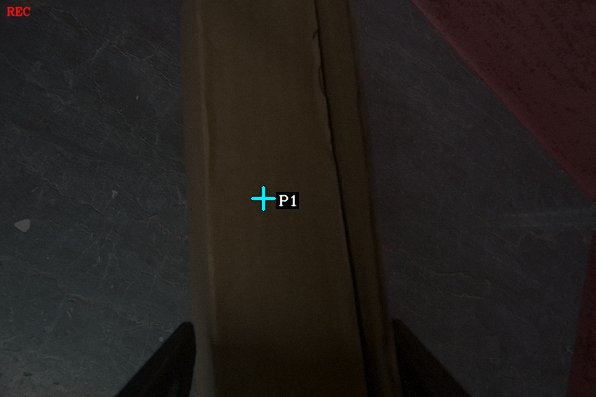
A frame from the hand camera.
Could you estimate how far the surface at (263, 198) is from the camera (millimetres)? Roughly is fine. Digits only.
78
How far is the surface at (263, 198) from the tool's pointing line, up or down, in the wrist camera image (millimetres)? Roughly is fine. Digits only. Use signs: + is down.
-48
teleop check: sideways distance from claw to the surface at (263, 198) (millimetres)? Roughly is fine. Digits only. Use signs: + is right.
-5
